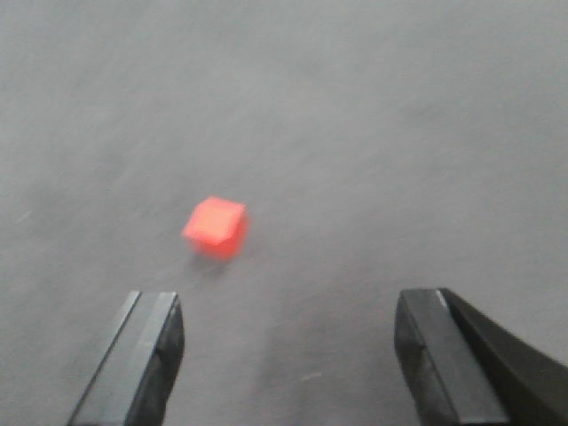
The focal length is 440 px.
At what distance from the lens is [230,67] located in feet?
1.73

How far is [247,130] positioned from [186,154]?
0.07 meters

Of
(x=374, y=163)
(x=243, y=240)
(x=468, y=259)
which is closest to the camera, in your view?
(x=468, y=259)

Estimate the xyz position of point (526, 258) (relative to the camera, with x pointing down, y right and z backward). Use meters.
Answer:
(0.049, 0.197, -0.358)

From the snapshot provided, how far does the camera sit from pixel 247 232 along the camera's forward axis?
1.306 feet

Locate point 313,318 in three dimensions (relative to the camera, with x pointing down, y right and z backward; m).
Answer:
(0.096, 0.024, -0.349)

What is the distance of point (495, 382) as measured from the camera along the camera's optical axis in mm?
85

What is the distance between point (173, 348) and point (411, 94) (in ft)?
1.40

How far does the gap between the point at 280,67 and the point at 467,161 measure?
0.777ft

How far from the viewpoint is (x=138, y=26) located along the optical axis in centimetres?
59.6

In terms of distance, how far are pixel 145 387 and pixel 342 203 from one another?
12.84 inches

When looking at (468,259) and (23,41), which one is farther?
(23,41)

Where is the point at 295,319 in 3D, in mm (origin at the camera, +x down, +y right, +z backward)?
(97, 9, -350)

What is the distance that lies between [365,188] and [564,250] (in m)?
0.17

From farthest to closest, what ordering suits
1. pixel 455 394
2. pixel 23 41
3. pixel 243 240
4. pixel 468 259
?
pixel 23 41
pixel 243 240
pixel 468 259
pixel 455 394

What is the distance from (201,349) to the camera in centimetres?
34.3

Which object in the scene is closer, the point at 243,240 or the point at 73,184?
the point at 243,240

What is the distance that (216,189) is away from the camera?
0.43 meters

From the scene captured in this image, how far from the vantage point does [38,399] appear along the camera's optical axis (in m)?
0.33

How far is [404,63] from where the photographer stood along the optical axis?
0.50 meters

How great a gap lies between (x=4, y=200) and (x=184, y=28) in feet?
1.00

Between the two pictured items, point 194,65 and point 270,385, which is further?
point 194,65

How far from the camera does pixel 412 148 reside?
17.08 inches
